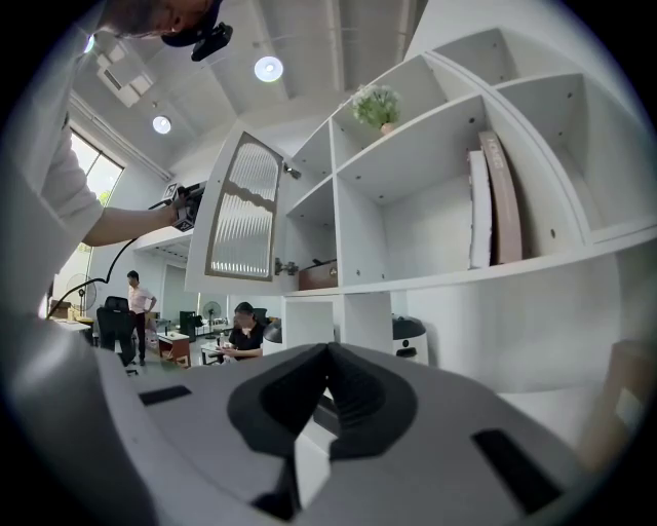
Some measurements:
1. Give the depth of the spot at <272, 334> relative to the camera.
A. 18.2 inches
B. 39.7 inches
B
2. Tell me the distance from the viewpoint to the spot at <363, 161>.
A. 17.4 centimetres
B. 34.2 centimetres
B
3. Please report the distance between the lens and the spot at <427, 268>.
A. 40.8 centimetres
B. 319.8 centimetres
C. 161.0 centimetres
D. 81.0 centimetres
A
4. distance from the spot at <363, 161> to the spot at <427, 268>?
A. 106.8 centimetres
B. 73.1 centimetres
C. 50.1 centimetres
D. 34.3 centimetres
D
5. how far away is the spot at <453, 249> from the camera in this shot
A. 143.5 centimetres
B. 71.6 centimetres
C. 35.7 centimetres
C
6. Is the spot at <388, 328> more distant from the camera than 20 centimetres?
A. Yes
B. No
A
